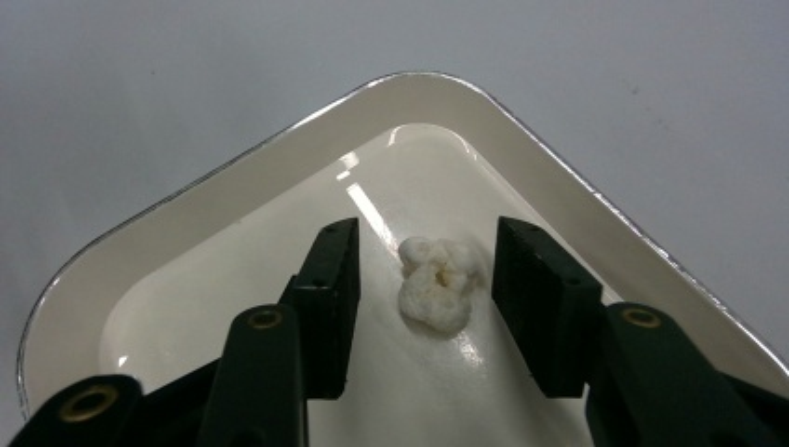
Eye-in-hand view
<question>Is the white lumpy morsel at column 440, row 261 narrower than 3.3 cm or not?
A: Yes
B: No</question>
<answer>A</answer>
<question>Picture-wise, does getting the white lumpy morsel to the white tray at column 415, row 157 require moving it down or up?
A: up
B: down</question>
<answer>A</answer>
